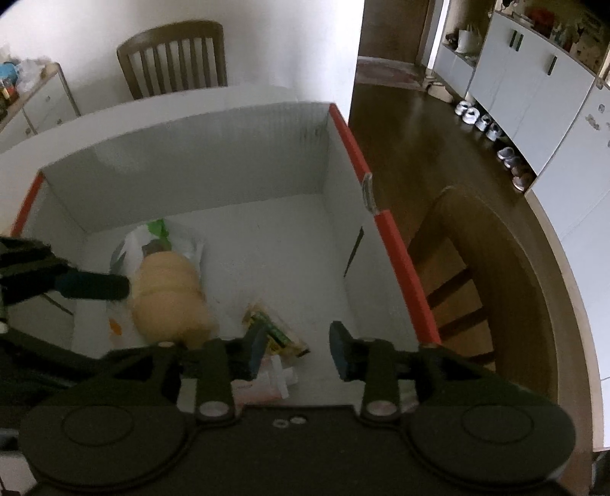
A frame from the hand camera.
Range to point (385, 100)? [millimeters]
1757mm
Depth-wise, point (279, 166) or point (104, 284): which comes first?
point (104, 284)
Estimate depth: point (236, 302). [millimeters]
224mm
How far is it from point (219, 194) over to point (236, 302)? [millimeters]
104mm
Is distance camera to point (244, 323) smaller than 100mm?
no
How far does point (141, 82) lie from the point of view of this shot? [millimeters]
849mm
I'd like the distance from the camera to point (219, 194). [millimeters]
257mm
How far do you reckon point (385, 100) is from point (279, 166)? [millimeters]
1968mm
